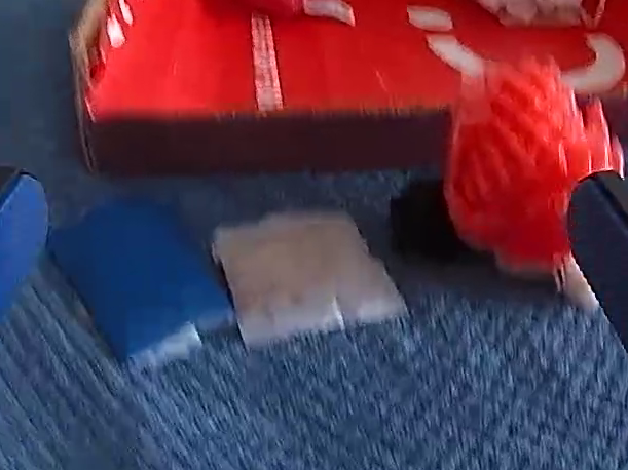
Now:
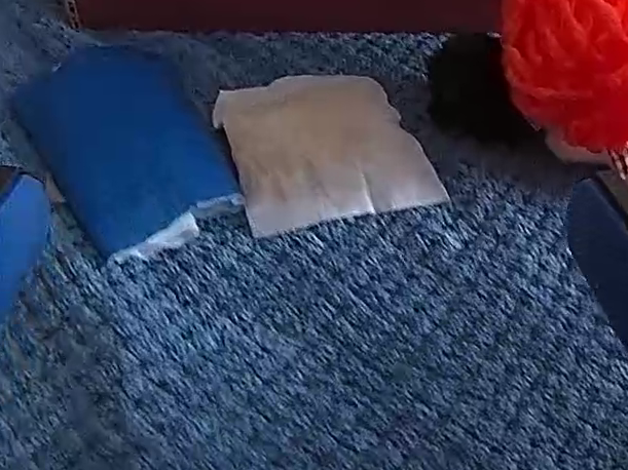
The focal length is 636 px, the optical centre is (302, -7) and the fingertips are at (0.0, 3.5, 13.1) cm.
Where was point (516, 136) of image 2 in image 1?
[465, 257]
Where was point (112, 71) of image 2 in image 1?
[130, 219]
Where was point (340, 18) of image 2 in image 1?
[321, 164]
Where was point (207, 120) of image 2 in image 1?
[208, 257]
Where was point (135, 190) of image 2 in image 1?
[149, 312]
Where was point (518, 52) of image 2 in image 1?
[457, 193]
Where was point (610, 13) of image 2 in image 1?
[525, 158]
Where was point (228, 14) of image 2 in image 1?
[225, 168]
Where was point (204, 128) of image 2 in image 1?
[206, 263]
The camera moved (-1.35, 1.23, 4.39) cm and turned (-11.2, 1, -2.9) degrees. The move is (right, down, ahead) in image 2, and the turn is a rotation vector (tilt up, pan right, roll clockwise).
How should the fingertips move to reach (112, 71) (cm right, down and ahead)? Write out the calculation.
Match in image 1: (130, 219)
Lens distortion: too large to triangulate
Estimated depth ≈ 18.9 cm
Right of the camera ≈ -5.9 cm
Down from the camera ≈ 2.4 cm
From the fingertips = (right, down, depth) - fingertips = (-5.9, 2.4, 18.9) - (0.0, 3.5, 13.1) = (-5.9, -1.1, 5.8) cm
If I closed now, would that point be between the fingertips? no
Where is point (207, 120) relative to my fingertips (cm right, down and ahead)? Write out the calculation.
Match in image 1: (208, 257)
Lens distortion: too large to triangulate
Estimated depth ≈ 18.5 cm
Right of the camera = (x - centre x) * depth / focal length = (207 - 302) * 18.5 / 636 = -2.8 cm
Down from the camera = (y - centre y) * depth / focal length = (120 - (-7)) * 18.5 / 636 = 3.7 cm
From the fingertips = (right, down, depth) - fingertips = (-2.8, 3.7, 18.5) - (0.0, 3.5, 13.1) = (-2.8, 0.2, 5.4) cm
If I closed now, would that point be between the fingertips? no
